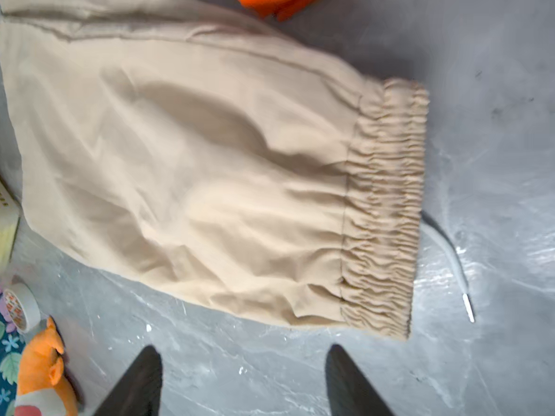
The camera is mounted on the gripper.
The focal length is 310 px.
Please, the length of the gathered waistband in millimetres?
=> Around 140 millimetres, longest side.
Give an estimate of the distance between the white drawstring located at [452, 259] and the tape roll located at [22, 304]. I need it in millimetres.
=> 700 millimetres or so.
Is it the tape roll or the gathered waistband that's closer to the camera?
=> That would be the gathered waistband.
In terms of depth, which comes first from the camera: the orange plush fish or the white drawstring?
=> The white drawstring is closest.
